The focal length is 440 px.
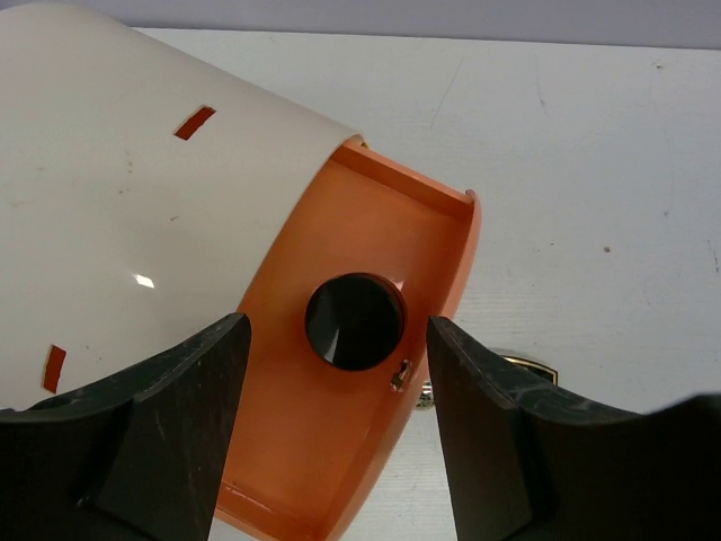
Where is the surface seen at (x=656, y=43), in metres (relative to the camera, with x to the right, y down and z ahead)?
(0.317, -0.241, 0.456)

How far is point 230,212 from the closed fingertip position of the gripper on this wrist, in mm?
64

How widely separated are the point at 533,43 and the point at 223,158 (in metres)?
0.414

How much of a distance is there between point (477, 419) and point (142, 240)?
140mm

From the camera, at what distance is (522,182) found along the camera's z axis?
17.25 inches

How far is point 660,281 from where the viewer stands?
0.431m

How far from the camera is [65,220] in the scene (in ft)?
0.560

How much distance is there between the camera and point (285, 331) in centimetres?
23.3

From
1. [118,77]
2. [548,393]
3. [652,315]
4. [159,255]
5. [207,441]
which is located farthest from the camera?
[652,315]

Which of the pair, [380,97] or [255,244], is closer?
[255,244]

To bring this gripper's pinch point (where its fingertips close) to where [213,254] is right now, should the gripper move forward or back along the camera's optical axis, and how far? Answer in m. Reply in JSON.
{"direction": "forward", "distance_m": 0.020}

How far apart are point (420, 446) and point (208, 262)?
0.311m

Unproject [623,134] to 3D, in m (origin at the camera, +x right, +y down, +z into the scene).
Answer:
(0.278, -0.143, 0.448)

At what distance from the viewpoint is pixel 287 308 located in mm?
235

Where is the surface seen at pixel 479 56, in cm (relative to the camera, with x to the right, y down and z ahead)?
(13.1, -22.4, 45.2)

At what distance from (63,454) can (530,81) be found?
50.3 cm

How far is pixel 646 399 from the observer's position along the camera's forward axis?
417 millimetres

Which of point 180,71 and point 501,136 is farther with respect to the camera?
point 501,136

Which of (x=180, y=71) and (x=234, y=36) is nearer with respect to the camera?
(x=180, y=71)

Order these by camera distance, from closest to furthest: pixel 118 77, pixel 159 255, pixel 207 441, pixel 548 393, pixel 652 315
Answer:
1. pixel 548 393
2. pixel 207 441
3. pixel 159 255
4. pixel 118 77
5. pixel 652 315

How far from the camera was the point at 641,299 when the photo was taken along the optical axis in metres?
0.428

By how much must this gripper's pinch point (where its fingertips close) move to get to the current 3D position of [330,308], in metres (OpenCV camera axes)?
(-0.005, -0.001, 0.057)

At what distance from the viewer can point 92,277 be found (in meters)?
0.168

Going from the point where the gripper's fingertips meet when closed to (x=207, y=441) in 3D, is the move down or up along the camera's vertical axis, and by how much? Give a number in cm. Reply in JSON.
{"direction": "down", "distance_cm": 2.5}

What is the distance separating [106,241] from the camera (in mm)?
170

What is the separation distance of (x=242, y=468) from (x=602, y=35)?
51.2 cm

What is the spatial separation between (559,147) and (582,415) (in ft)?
1.453
